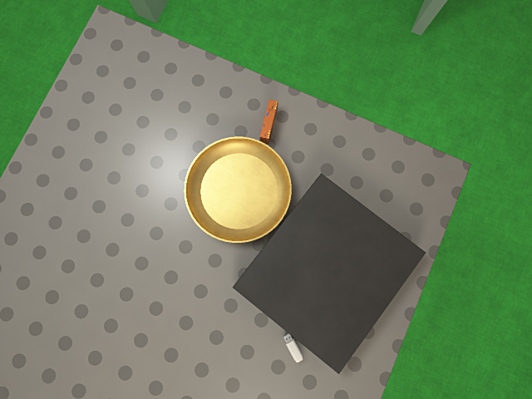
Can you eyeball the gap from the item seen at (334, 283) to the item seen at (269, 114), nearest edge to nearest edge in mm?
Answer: 105
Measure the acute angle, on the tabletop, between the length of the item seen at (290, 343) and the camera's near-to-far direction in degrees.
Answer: 27
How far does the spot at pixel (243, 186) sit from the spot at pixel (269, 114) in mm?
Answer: 132
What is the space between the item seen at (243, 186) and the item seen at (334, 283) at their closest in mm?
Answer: 4
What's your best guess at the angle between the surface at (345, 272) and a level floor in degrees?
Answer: 0
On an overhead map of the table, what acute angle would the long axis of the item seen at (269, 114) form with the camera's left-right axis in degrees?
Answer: 76
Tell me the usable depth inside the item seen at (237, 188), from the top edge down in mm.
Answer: 23
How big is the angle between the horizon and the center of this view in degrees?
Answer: 83
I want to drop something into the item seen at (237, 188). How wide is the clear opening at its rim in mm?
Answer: 175
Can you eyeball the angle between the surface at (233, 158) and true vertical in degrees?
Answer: 89
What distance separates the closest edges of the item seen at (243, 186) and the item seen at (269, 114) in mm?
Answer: 6
